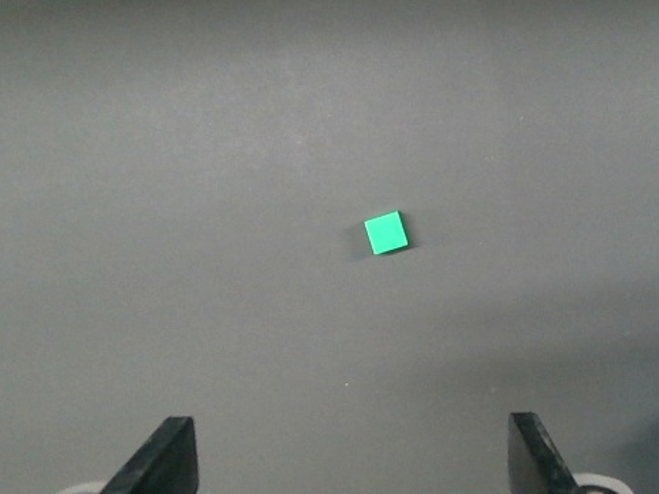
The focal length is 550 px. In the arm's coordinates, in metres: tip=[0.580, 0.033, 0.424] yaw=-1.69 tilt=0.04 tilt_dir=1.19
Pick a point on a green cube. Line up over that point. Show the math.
Green cube: pixel (387, 234)
Spot straight below the gripper: (397, 272)
Error right in the picture ≈ -0.008 m
Error up in the picture ≈ 0.041 m
Picture right, in the arm's axes = (cos(yaw), sin(yaw)) = (cos(-1.69), sin(-1.69)) = (-0.119, -0.993)
Picture up, in the arm's axes = (-sin(yaw), cos(yaw)) = (0.993, -0.119)
Move = error right × picture right + error up × picture up = -0.008 × (-0.119, -0.993) + 0.041 × (0.993, -0.119) = (0.042, 0.003) m
Goal = tip + move = (0.580, 0.033) + (0.042, 0.003) = (0.622, 0.036) m
Distance to move = √(0.042² + 0.003²) = 0.042 m
Already lined up (within 0.02 m)? 0.042 ≥ 0.02, so no
